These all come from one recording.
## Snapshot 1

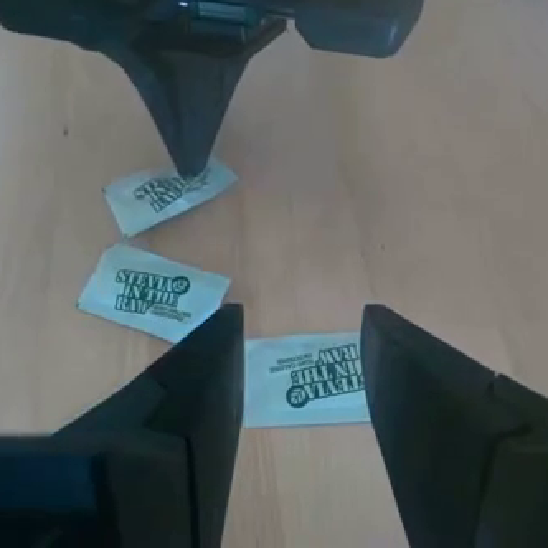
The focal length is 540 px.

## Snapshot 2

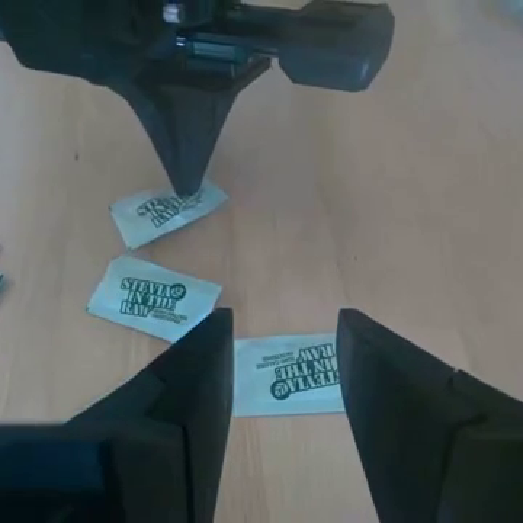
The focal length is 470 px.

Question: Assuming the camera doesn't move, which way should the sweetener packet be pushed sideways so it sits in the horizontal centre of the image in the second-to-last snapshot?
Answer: right

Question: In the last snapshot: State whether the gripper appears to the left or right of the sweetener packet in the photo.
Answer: right

